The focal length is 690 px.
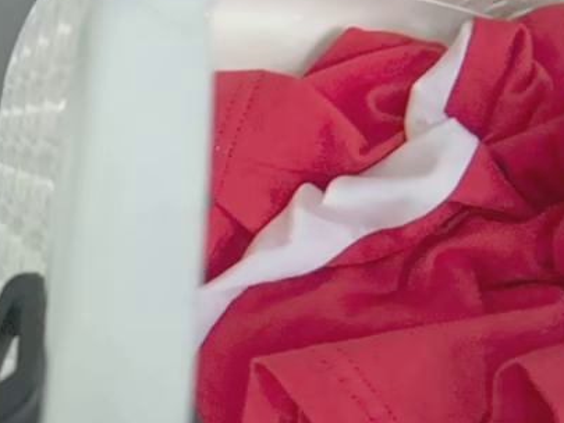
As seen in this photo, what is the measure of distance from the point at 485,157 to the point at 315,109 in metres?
0.045

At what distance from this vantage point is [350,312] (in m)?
0.204

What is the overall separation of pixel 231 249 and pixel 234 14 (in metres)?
0.071

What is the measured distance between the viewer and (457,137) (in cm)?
20.4

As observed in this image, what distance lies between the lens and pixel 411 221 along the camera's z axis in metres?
0.209

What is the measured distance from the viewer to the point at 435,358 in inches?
7.39

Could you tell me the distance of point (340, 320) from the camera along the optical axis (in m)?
0.202

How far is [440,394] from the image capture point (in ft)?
0.615

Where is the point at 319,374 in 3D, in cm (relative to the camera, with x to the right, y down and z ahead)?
(0.9, 4.2, 18.7)

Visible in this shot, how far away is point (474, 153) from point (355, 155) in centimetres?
2.9

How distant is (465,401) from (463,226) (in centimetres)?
5.0

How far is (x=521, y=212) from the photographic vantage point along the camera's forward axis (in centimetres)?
21.0

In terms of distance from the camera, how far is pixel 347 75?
222 mm

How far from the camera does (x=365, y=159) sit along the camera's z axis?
0.691ft

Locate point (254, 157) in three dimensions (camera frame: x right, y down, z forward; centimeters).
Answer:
(-0.8, -1.5, 20.3)

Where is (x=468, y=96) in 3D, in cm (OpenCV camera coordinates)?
(5.0, -3.2, 22.4)
